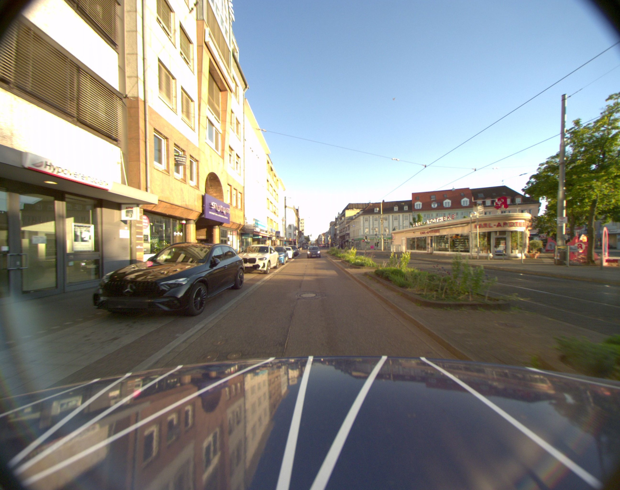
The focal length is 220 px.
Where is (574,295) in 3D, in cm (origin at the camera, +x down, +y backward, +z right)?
(148, -668, 808)

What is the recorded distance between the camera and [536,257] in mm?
21474

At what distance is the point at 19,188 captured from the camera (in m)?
5.46

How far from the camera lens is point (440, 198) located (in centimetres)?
6362

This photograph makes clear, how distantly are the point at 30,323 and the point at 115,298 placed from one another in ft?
7.01

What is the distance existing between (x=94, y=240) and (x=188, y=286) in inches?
217

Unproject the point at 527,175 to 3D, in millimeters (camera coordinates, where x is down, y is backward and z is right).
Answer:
(-5035, -15214, 15112)

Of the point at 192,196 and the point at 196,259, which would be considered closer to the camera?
the point at 196,259

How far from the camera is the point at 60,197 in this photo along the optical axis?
6.37 m

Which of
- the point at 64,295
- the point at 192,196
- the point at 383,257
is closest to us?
the point at 64,295

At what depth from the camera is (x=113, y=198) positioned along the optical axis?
6536 millimetres

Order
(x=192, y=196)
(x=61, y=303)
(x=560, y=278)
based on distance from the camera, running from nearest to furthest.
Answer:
(x=61, y=303), (x=560, y=278), (x=192, y=196)

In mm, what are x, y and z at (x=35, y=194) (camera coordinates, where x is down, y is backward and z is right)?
(-1405, -5784, -7324)

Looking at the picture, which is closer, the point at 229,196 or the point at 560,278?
the point at 560,278

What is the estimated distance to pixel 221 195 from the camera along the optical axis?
54.8 ft

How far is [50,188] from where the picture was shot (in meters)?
5.43

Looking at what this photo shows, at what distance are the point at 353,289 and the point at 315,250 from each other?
19688 mm

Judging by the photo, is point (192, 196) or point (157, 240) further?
point (157, 240)

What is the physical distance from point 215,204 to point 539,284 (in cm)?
1713

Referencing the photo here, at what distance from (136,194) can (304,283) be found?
271 inches

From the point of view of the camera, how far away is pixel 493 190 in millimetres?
59734

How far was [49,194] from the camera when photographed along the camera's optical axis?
6.11 m

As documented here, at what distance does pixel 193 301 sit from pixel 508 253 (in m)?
25.5
